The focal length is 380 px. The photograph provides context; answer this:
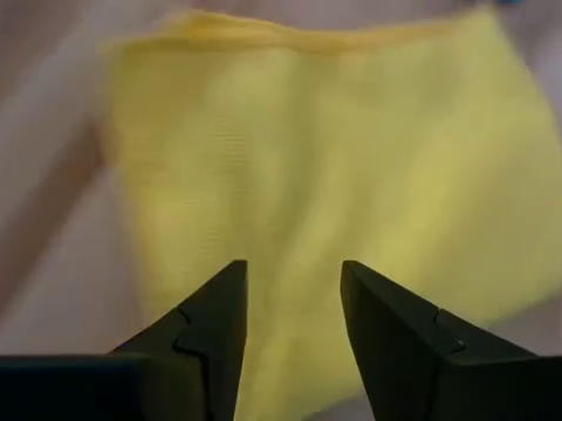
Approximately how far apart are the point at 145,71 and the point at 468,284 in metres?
0.161

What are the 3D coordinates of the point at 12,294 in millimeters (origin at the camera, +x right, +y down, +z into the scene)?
(-86, 27, 116)

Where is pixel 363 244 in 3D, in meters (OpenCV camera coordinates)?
(0.033, 0.014, 0.154)

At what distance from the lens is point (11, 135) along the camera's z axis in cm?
13.0

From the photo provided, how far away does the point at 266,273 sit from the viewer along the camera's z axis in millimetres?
139

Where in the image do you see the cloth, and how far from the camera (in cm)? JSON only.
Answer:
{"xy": [357, 152], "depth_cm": 16.7}

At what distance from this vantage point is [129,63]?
148 millimetres

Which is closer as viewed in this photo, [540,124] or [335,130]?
[335,130]

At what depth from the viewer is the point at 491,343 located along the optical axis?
0.063 metres

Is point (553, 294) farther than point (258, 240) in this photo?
Yes

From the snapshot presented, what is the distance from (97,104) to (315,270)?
0.346 feet

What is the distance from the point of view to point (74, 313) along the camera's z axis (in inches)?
4.74

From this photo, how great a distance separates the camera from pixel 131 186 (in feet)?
0.442

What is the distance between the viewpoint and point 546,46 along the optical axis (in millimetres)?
255

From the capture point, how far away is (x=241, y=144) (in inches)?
5.69

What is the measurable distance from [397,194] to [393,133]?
0.030 metres

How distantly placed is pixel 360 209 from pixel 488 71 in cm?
11.5

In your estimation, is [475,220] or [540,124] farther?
[540,124]
